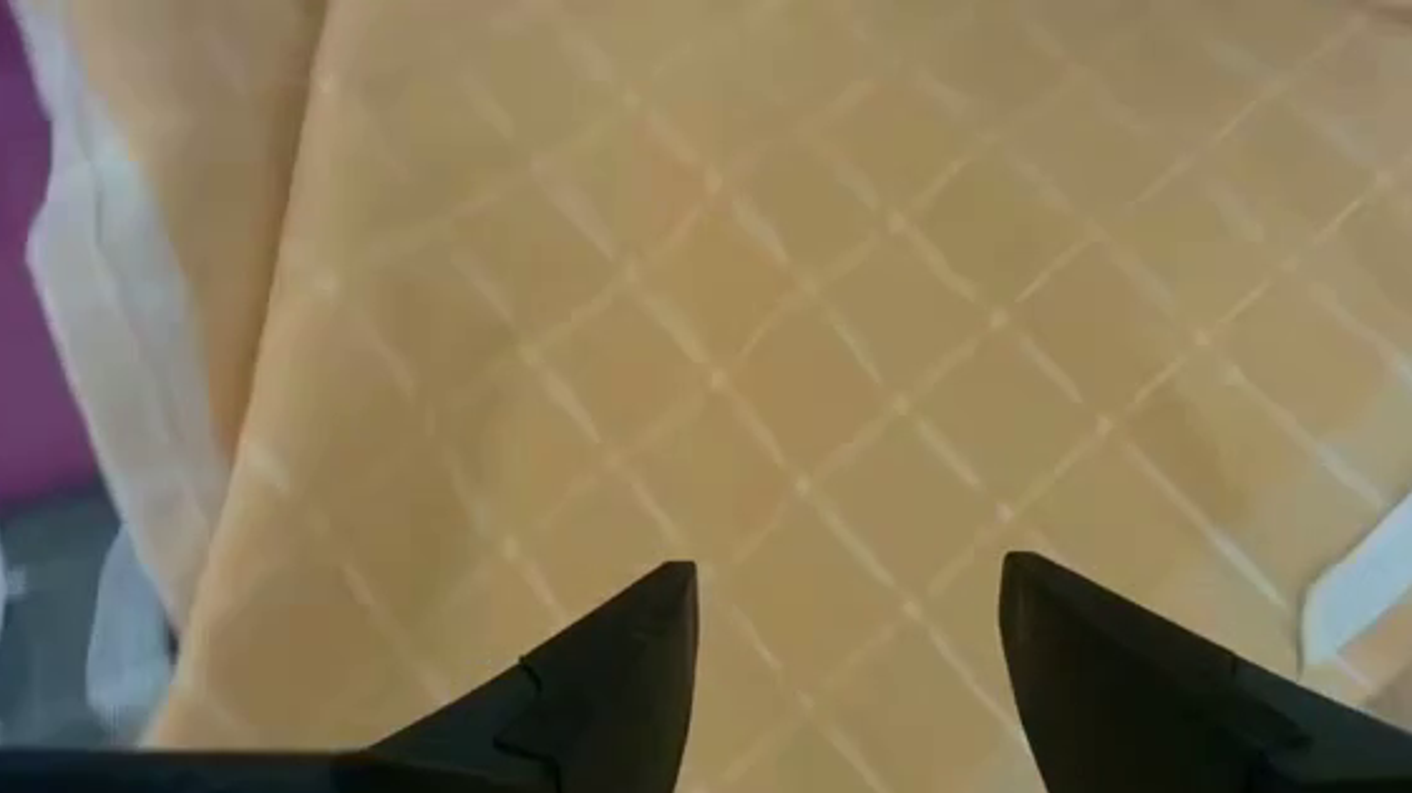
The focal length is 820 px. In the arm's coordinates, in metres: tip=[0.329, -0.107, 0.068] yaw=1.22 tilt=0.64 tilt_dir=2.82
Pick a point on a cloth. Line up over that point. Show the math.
Cloth: at (846, 300)
Where the gripper would land: (834, 642)
Error right in the image ≈ 0.006 m
Error up in the image ≈ 0.081 m
Image right, in the arm's axes = (cos(yaw), sin(yaw)) = (cos(1.22), sin(1.22)) = (0.344, 0.939)
Image up, in the arm's axes = (-sin(yaw), cos(yaw)) = (-0.939, 0.344)
Move = error right * image right + error up * image up = 0.006 * (0.344, 0.939) + 0.081 * (-0.939, 0.344) = (-0.074, 0.033) m
New position = tip + move = (0.329, -0.107) + (-0.074, 0.033) = (0.255, -0.074) m
Distance to move = sqrt((-0.074)^2 + 0.033^2) = 0.081 m
Lined up already (within 0.02 m)? 0.081 >= 0.02, so no
